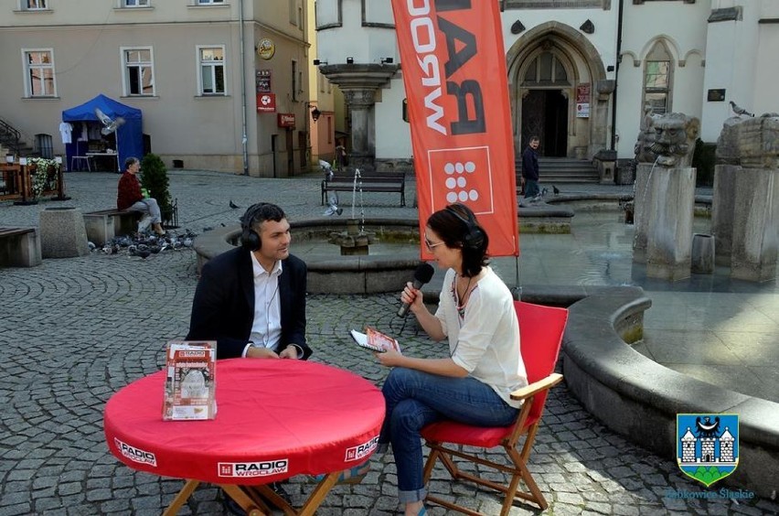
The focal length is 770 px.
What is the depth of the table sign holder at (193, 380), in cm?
308.4
